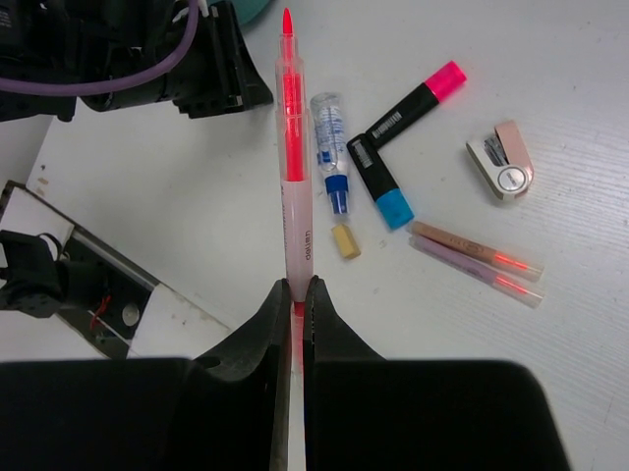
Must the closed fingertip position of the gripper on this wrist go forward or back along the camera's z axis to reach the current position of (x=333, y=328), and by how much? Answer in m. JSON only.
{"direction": "back", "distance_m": 0.054}

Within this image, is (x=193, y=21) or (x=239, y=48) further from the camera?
(x=239, y=48)

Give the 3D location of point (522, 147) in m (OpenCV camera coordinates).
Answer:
(0.170, -0.075, 0.317)

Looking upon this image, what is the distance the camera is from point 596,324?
0.979 ft

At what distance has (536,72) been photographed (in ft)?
1.126

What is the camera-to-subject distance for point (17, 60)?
0.236 m

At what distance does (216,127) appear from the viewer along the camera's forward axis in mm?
494

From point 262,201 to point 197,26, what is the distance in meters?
0.186

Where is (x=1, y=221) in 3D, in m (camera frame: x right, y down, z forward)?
(-0.554, -0.030, 0.676)

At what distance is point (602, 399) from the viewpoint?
29.0cm

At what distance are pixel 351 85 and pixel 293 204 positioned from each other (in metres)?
0.341

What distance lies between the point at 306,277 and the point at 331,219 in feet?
0.907

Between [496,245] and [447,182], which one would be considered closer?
[496,245]

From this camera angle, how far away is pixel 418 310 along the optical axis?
1.170ft

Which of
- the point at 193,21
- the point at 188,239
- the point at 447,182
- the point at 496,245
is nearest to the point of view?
the point at 193,21

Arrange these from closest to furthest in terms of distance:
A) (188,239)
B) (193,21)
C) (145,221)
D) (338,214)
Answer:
(193,21) → (338,214) → (188,239) → (145,221)

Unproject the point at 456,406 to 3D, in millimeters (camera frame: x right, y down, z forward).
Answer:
(11, 13, 31)

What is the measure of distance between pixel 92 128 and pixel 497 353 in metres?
0.637

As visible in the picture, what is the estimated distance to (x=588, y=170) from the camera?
1.035 ft

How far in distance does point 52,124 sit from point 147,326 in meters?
0.418

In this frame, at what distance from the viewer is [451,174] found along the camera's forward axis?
0.362 metres

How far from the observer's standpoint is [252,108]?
1.391 ft

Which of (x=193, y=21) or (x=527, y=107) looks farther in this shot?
(x=527, y=107)

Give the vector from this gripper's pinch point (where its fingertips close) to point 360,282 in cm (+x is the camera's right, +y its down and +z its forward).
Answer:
(4.9, 2.4, 23.5)

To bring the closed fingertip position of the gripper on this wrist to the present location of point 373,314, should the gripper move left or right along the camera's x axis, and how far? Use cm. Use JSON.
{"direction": "right", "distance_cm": 6.1}

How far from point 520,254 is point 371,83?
0.746ft

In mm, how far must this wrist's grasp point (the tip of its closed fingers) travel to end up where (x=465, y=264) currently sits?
231
